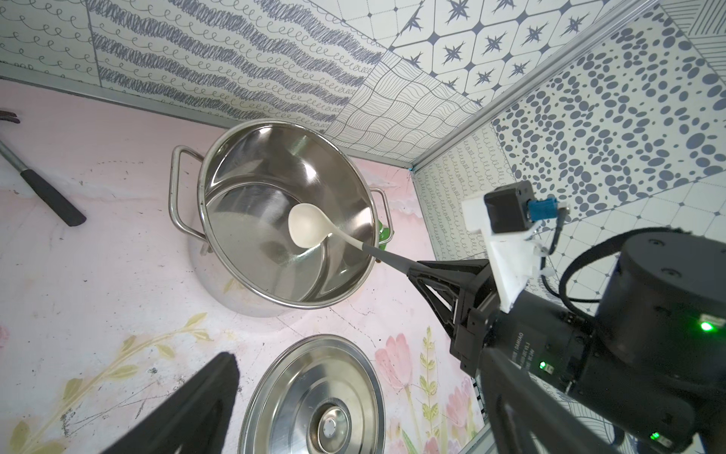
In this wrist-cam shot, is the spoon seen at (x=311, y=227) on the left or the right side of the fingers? Left
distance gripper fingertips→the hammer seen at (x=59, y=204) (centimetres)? 44.8 cm
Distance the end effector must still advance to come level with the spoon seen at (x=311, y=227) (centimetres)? 33.0 cm
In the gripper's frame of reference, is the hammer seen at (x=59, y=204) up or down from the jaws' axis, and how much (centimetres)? 3.9 cm down
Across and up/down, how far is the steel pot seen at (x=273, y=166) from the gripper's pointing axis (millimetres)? 156 mm to the left, 40 mm down
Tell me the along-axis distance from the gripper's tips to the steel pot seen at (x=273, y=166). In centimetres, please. 40.1 cm
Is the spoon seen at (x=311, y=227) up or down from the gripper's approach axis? Down
